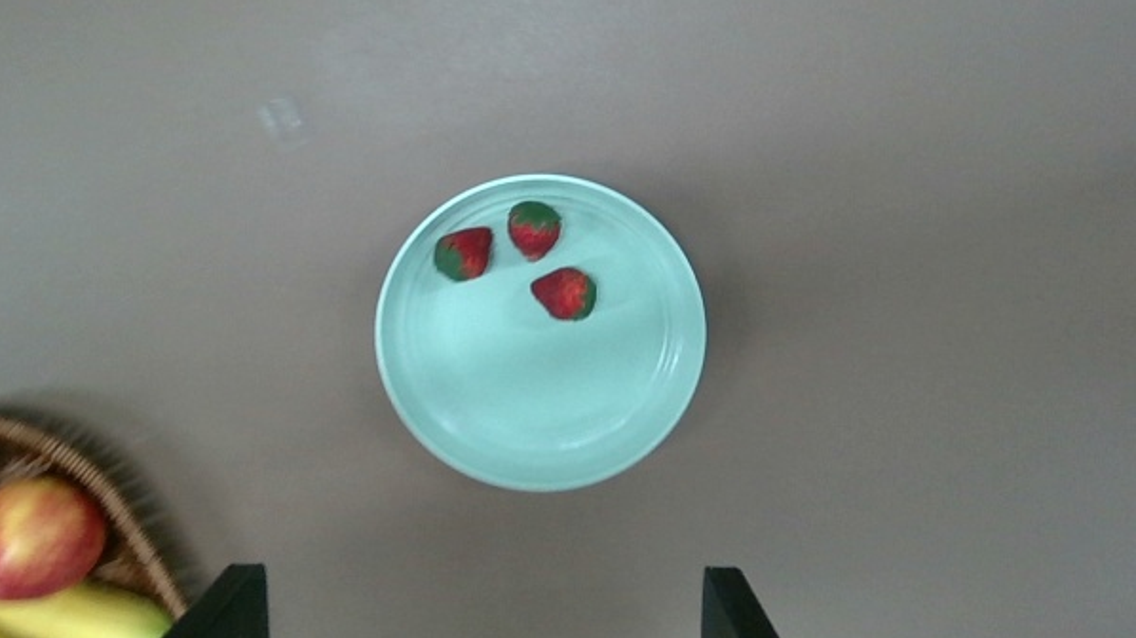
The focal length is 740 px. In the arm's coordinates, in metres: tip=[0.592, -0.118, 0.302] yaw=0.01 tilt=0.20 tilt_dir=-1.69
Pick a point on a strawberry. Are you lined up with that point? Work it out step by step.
Strawberry: at (563, 291)
Going straight down, the gripper lands at: (528, 269)
Error right in the picture ≈ 0.021 m
Error up in the picture ≈ -0.007 m
Picture right, in the arm's axes = (cos(yaw), sin(yaw)) = (cos(0.01), sin(0.01)) = (1.000, 0.010)
Picture up, in the arm's axes = (-sin(yaw), cos(yaw)) = (-0.010, 1.000)
Move = error right × picture right + error up × picture up = 0.021 × (1.000, 0.010) + (-0.007) × (-0.010, 1.000) = (0.021, -0.007) m
Goal = tip + move = (0.592, -0.118) + (0.021, -0.007) = (0.613, -0.125) m
Distance to move = √(0.021² + (-0.007)²) = 0.022 m
Lined up (within 0.02 m)? 0.022 ≥ 0.02, so no
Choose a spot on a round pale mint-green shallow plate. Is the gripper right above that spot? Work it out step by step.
Round pale mint-green shallow plate: at (534, 401)
Going straight down, the gripper lands at: (528, 269)
Error right in the picture ≈ 0.002 m
Error up in the picture ≈ -0.086 m
Picture right, in the arm's axes = (cos(yaw), sin(yaw)) = (cos(0.01), sin(0.01)) = (1.000, 0.010)
Picture up, in the arm's axes = (-sin(yaw), cos(yaw)) = (-0.010, 1.000)
Move = error right × picture right + error up × picture up = 0.002 × (1.000, 0.010) + (-0.086) × (-0.010, 1.000) = (0.003, -0.086) m
Goal = tip + move = (0.592, -0.118) + (0.003, -0.086) = (0.595, -0.204) m
Distance to move = √(0.003² + (-0.086)²) = 0.086 m
Lined up (within 0.02 m)? 0.086 ≥ 0.02, so no
